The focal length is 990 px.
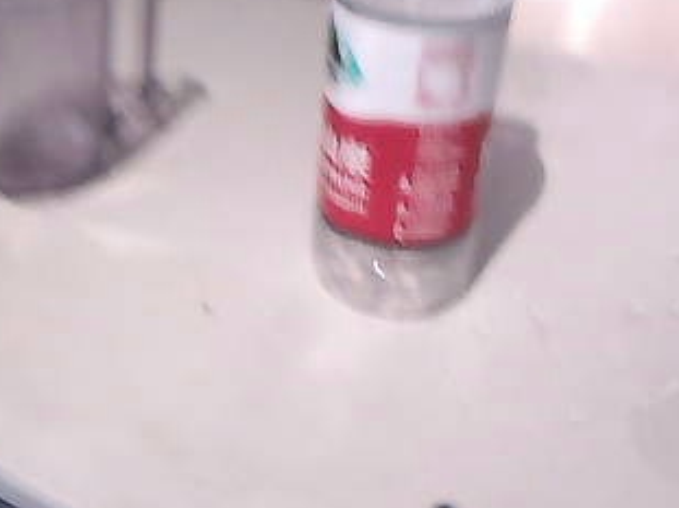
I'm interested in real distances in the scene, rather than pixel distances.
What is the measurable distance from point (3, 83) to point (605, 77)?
0.357 metres

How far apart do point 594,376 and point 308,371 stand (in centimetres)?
10.4

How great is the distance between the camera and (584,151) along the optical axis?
517mm

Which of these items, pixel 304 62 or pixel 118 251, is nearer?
pixel 118 251

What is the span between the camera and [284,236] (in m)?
0.436

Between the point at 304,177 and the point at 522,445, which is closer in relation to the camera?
the point at 522,445

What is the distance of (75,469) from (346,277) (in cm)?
12.6

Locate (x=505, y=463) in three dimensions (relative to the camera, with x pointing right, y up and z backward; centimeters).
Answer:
(5.3, -6.7, -33.7)

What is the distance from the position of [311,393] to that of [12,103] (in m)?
0.178

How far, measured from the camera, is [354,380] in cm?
36.4

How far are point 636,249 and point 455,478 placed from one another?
0.166 metres

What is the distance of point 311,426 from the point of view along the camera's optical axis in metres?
0.343

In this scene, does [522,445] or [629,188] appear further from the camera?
[629,188]

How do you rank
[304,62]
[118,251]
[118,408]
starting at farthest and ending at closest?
[304,62] → [118,251] → [118,408]

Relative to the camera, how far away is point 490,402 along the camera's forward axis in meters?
0.360

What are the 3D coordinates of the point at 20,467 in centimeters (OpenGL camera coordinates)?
(-10.1, -6.8, -31.7)

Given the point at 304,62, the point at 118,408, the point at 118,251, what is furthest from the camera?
the point at 304,62

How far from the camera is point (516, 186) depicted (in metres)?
0.486

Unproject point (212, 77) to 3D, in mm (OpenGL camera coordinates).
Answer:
(-73, 102, -566)

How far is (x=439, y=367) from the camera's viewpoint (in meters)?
0.373

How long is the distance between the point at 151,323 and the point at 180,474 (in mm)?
76

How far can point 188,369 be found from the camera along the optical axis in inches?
14.21

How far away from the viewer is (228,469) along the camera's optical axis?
324 millimetres
